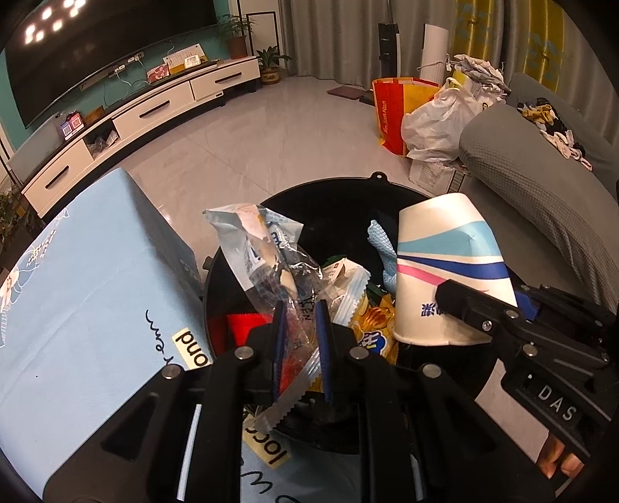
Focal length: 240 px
- In this picture, how far from the camera is the surface at (136, 319)? Report lengths in mm. Just the number.
= 150
- is the surface at (365, 418) closer than 110 mm to the camera
Return a boolean.
= True
- Depth check: which is nearer the camera, the surface at (238, 53) or the surface at (376, 386)?
= surface at (376, 386)
- Please report the distance between the lens and the surface at (218, 118). Report lengths in mm. Just the number.
= 1392
- Measure how far the surface at (110, 239) and the surface at (365, 418) are from each other. Report lengths in mm. Just the number.
= 283
- How far away from the viewer does the surface at (342, 251) sit? Report lengths in mm. Just the number.
= 258
